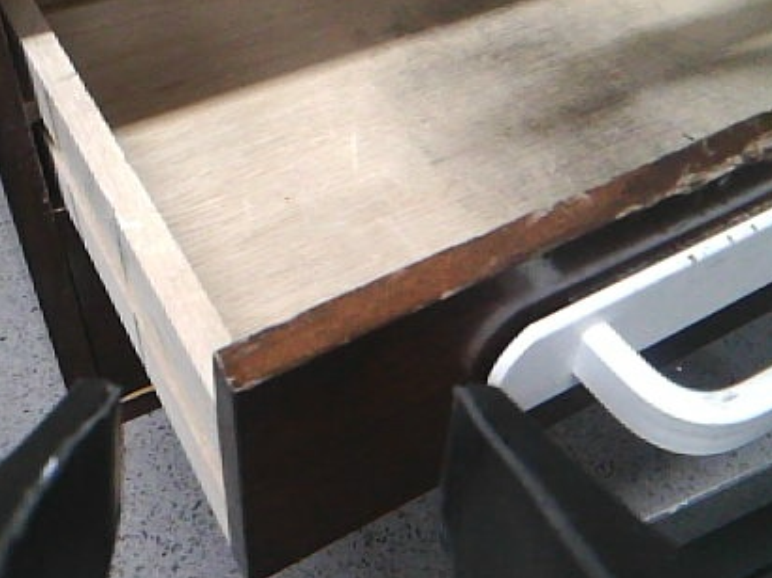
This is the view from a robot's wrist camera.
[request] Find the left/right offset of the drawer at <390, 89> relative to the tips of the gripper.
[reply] Estimate: 40 millimetres right.
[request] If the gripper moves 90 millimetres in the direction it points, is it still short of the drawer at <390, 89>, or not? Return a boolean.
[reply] true
